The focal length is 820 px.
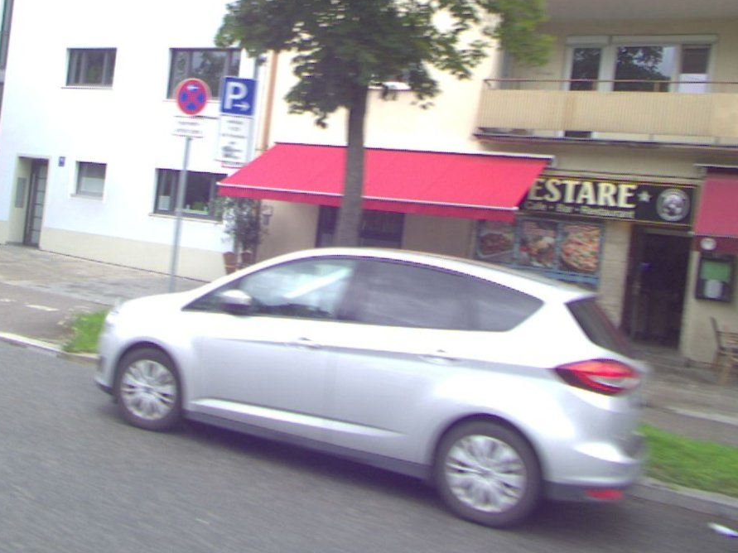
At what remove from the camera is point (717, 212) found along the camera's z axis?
1323 centimetres

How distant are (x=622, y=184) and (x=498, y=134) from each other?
2.34 m

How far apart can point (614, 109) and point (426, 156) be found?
11.5 feet

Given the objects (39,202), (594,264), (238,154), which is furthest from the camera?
(39,202)

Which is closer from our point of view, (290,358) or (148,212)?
(290,358)

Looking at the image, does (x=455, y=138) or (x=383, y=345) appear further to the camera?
(x=455, y=138)

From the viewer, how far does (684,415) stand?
9.85m

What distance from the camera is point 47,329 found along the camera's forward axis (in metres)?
10.4

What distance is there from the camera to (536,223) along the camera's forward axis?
16202mm

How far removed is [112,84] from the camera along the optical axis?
66.4 ft

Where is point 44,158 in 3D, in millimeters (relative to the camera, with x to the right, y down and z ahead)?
(-8771, -3049, 21084)

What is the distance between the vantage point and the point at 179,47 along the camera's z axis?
19.2 m

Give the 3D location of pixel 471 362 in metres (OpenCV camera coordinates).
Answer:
(0.63, 0.52, 5.34)

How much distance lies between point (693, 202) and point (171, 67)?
12.0 meters

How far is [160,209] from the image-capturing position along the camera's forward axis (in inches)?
774

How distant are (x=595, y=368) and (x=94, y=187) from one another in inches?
697

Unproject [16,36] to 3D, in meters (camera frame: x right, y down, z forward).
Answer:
(-9.74, -6.40, 21.29)

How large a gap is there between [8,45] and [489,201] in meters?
14.7

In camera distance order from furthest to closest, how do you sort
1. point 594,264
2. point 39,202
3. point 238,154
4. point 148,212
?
point 39,202
point 148,212
point 594,264
point 238,154

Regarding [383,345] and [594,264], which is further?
[594,264]

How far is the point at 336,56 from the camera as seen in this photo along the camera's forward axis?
8.52 meters

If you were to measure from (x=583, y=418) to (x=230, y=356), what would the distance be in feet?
7.96

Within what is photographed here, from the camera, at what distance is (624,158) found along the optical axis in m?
15.3
